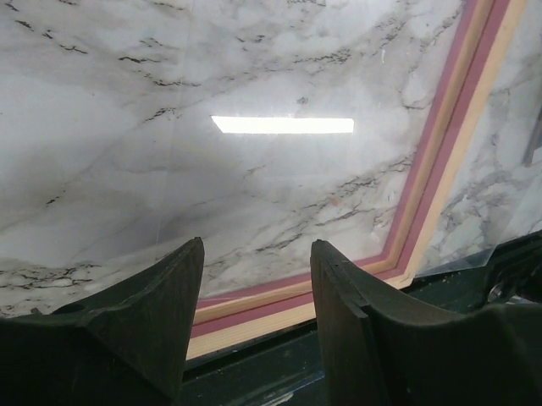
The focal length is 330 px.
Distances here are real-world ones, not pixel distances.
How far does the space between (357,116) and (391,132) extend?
3.1 centimetres

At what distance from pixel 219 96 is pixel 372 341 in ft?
0.364

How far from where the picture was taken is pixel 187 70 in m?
0.127

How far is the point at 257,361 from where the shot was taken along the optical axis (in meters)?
0.244

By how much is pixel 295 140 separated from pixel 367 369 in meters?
0.119

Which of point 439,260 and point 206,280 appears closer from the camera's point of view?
point 206,280

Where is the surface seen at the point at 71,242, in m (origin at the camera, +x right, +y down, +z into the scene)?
(-0.084, 0.015, 0.136)

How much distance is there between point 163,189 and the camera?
14.5cm

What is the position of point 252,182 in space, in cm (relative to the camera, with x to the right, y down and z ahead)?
(-1.0, -1.2, 16.6)

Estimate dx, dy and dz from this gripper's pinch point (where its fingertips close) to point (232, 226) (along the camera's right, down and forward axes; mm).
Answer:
(-15, -9, 23)

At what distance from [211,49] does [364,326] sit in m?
0.113

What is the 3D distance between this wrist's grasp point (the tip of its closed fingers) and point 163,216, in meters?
0.046

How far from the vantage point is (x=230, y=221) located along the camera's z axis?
6.72 inches

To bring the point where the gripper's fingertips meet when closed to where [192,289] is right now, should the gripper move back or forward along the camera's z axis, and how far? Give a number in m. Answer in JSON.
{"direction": "back", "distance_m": 0.019}

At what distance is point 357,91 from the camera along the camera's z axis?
17.2cm

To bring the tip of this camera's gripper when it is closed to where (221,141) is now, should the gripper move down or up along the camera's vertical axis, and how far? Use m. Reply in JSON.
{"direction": "up", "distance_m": 0.048}

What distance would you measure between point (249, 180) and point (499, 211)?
28.1cm

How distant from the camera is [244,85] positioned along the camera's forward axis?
14.1 cm

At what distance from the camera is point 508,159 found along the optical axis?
0.282m

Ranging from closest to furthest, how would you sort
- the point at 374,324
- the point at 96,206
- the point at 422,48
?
the point at 374,324, the point at 96,206, the point at 422,48

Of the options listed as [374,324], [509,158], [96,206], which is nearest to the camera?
[374,324]

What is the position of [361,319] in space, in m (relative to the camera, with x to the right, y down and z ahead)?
(0.019, 0.024, 0.072)

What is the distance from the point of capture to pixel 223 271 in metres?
0.184

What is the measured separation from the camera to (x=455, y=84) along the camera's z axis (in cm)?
19.8

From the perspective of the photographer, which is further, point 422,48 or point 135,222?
point 422,48

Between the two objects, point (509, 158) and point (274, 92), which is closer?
point (274, 92)

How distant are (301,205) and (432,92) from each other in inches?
4.16
